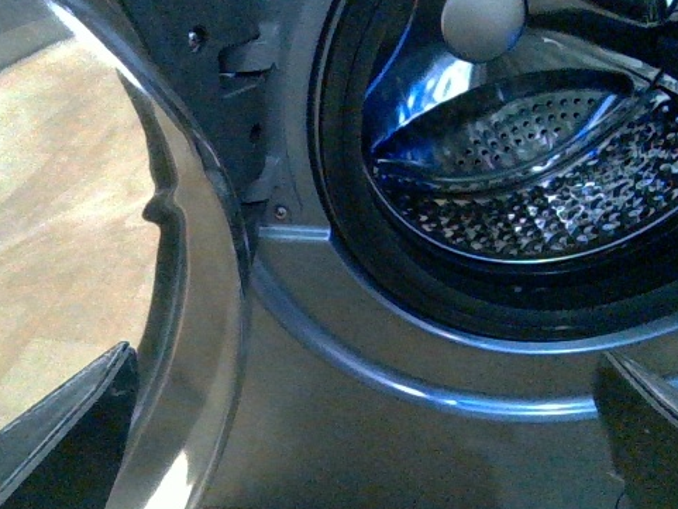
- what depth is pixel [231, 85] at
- 0.302 m
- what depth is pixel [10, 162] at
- 0.192 m
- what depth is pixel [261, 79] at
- 0.330 m
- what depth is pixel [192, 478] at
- 0.248 m
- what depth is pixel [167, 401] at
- 0.250 m
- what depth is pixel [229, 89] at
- 0.299 m
